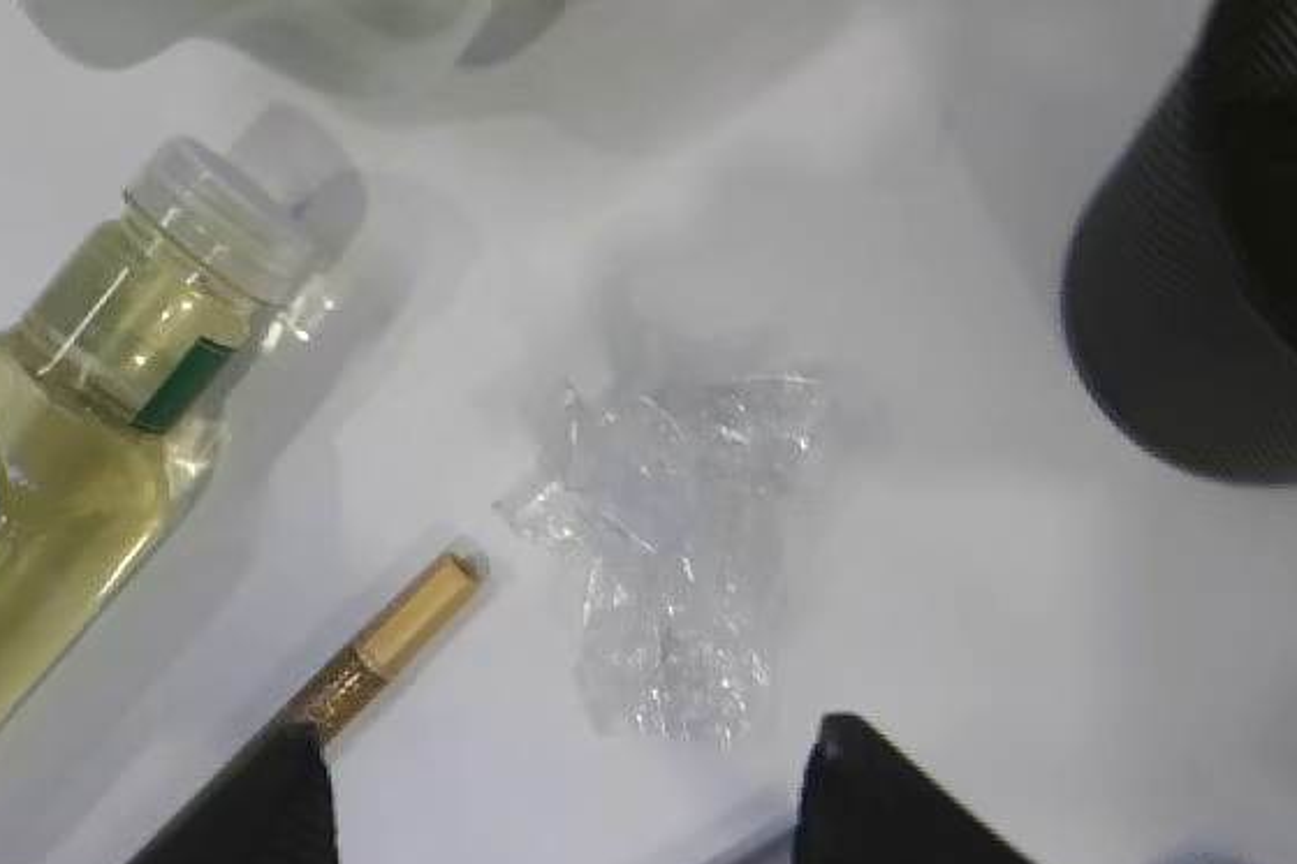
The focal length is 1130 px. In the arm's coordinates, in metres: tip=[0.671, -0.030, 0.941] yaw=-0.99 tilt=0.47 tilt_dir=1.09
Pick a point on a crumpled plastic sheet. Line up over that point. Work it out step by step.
Crumpled plastic sheet: pixel (677, 568)
Spot straight below the gripper: (699, 607)
Error right in the image ≈ -0.005 m
Error up in the image ≈ 0.008 m
Image right, in the arm's axes = (cos(yaw), sin(yaw)) = (cos(-0.99), sin(-0.99)) = (0.549, -0.836)
Image up, in the arm's axes = (-sin(yaw), cos(yaw)) = (0.836, 0.549)
Move = error right × image right + error up × image up = -0.005 × (0.549, -0.836) + 0.008 × (0.836, 0.549) = (0.004, 0.009) m
New position = tip + move = (0.671, -0.030) + (0.004, 0.009) = (0.675, -0.021) m
Distance to move = √(0.004² + 0.009²) = 0.010 m
Lined up before moving (within 0.02 m)? 0.010 < 0.02, so yes
